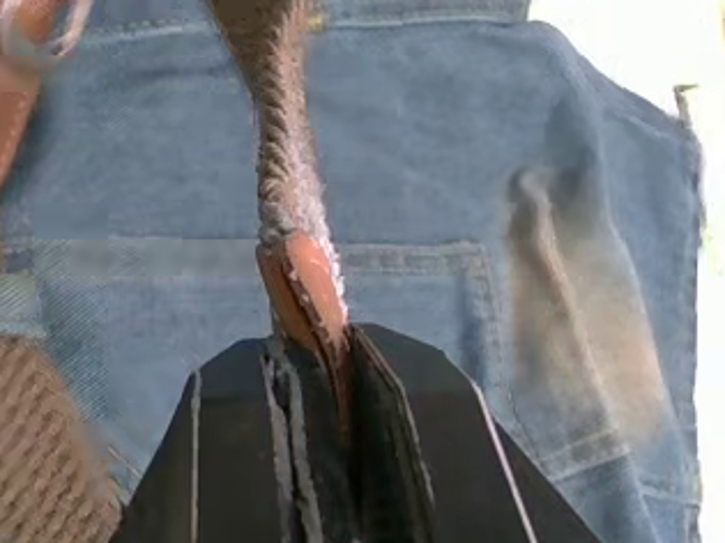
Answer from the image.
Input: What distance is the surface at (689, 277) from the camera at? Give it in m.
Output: 0.538 m.
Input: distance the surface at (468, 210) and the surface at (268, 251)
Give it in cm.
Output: 28.6 cm.
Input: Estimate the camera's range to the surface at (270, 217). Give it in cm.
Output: 9.8 cm.
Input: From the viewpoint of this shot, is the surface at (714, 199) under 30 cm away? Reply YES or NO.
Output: NO.
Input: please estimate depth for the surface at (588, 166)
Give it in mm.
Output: 436 mm.
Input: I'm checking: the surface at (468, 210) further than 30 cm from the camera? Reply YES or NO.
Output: YES.
